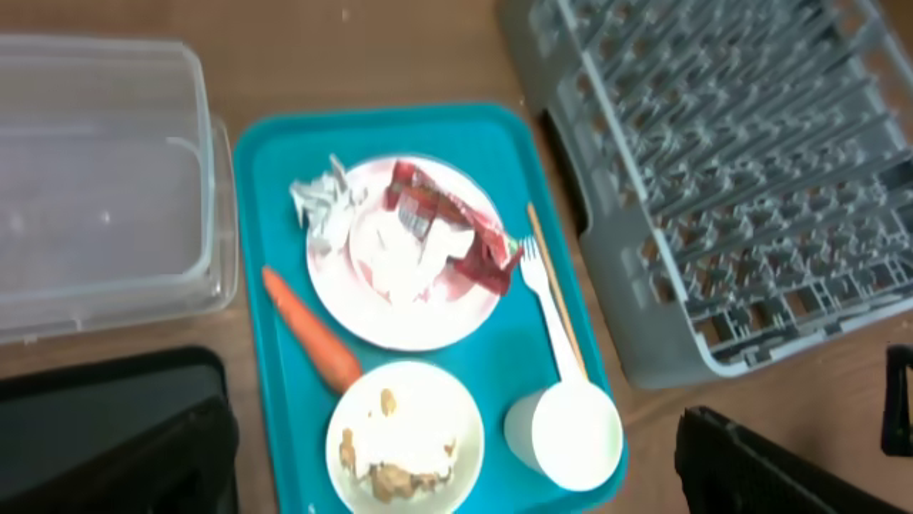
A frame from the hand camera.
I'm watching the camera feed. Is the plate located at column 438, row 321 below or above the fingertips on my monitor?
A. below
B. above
B
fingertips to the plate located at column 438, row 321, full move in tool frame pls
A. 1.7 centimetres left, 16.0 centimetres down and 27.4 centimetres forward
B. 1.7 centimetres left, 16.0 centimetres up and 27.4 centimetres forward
A
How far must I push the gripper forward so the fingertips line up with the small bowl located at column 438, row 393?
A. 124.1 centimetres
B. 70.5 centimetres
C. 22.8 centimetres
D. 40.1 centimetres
C
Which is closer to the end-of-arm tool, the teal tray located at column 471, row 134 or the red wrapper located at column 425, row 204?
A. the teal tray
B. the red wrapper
B
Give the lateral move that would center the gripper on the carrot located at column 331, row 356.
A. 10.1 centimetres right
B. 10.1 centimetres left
B
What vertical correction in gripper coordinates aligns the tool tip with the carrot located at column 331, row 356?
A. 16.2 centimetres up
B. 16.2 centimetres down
B
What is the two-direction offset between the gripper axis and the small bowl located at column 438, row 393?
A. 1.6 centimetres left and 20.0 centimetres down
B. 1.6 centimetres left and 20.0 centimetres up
A
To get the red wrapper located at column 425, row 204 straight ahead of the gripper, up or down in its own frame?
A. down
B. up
A
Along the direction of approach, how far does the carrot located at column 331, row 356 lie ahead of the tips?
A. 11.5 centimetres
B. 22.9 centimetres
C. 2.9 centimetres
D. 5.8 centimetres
B
